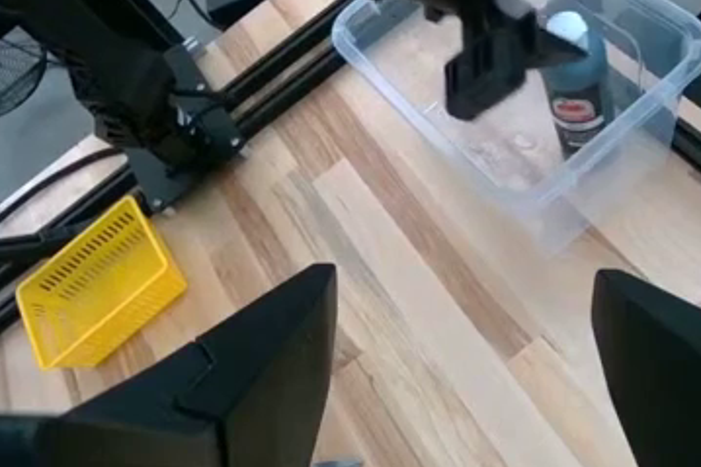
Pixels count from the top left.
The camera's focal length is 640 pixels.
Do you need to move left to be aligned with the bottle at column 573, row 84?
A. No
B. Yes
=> A
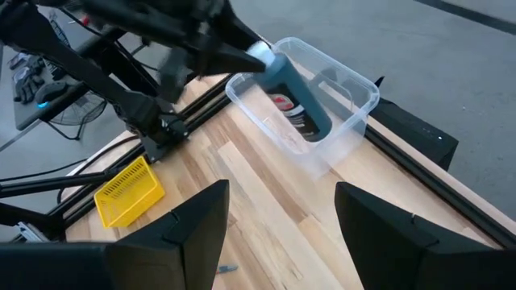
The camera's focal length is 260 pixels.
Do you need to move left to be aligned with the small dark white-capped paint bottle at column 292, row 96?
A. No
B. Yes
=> A
